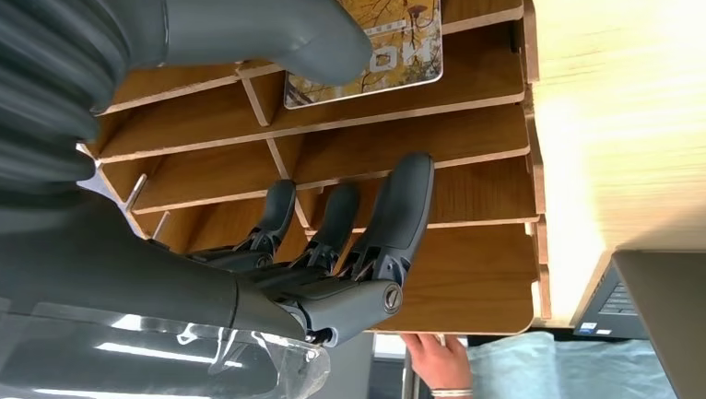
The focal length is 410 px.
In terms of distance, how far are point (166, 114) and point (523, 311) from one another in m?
0.190

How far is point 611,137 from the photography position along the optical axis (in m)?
0.264

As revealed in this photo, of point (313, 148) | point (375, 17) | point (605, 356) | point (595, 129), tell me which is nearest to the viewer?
point (375, 17)

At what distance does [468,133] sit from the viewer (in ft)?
0.518

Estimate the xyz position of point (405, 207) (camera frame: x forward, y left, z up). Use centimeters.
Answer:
(14.1, -1.8, -0.3)

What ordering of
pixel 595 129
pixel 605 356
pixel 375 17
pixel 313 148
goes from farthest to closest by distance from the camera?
1. pixel 605 356
2. pixel 595 129
3. pixel 313 148
4. pixel 375 17

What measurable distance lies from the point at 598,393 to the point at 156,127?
63.6 centimetres

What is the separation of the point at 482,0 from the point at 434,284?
13.3cm

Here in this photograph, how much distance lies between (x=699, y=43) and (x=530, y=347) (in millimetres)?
510

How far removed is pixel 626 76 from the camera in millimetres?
222

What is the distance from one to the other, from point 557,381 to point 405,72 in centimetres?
61.2

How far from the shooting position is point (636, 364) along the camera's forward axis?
0.558m

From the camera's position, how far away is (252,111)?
0.568 ft

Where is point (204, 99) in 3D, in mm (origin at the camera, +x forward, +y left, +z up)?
(194, 70, 47)

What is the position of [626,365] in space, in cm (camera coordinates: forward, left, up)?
(56.1, -37.8, -23.0)

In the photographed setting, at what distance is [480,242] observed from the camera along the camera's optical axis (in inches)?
8.32

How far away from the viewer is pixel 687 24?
0.636ft

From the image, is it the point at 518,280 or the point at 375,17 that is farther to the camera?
the point at 518,280

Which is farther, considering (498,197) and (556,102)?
(556,102)

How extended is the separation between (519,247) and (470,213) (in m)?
0.055

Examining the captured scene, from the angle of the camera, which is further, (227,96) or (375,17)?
(227,96)

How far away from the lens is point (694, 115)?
0.786 ft

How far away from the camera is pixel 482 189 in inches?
6.68
